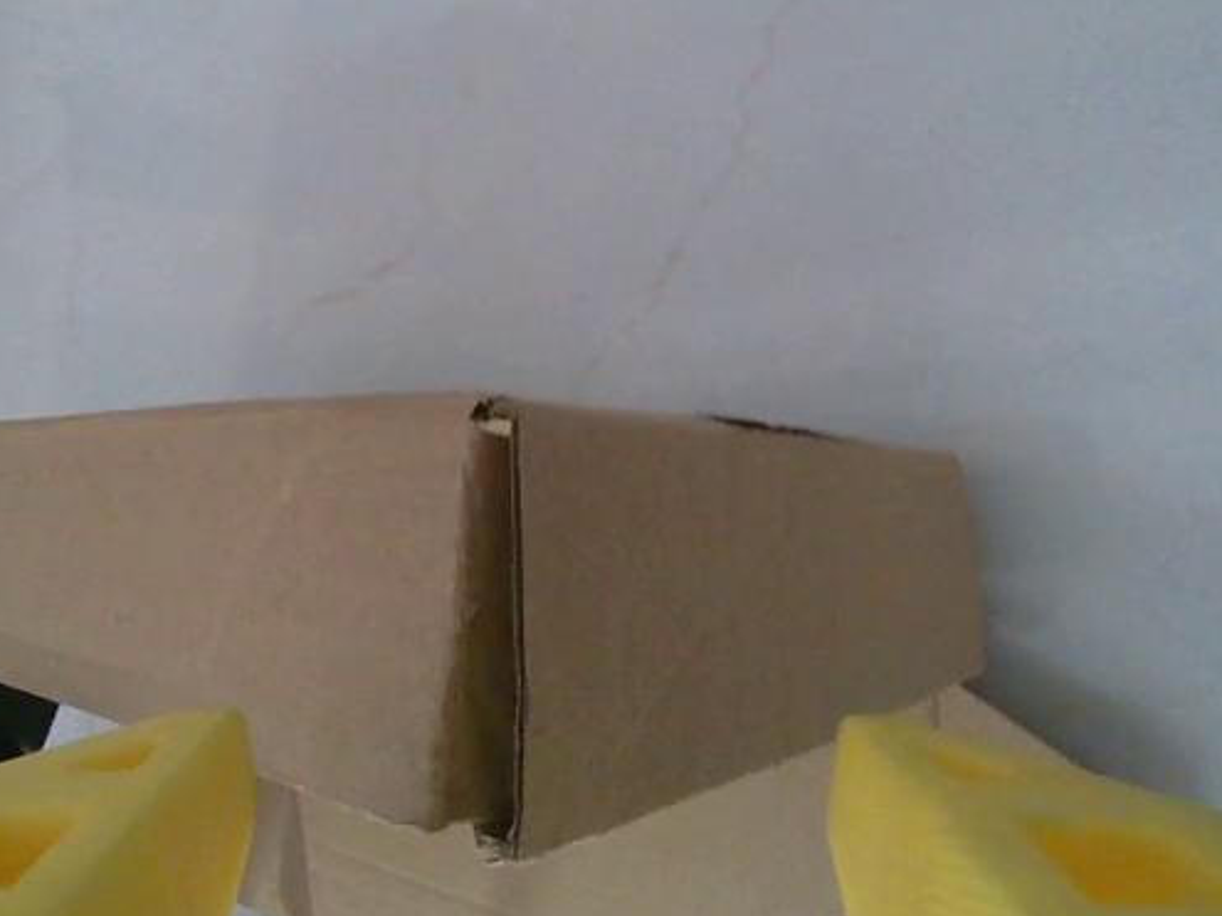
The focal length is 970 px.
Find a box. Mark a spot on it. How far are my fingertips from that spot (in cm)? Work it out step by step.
Where the fingertips would meet: pixel (542, 756), depth ≈ 9.4 cm
Box: pixel (529, 620), depth ≈ 8.9 cm
Forward = object depth - fingertip depth = 8.9 - 9.4 = -0.5 cm
Right of the fingertips ≈ -0.1 cm
Down from the fingertips ≈ -1.4 cm
Straight-line distance = √(forward² + right² + down²) = √((-0.5)² + (-0.1)² + (-1.4)²) = 1.5 cm
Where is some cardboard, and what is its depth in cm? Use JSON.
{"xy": [707, 902], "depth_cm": 29.6}
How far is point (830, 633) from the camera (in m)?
0.141
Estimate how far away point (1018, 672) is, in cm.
24.3
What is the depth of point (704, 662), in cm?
11.1
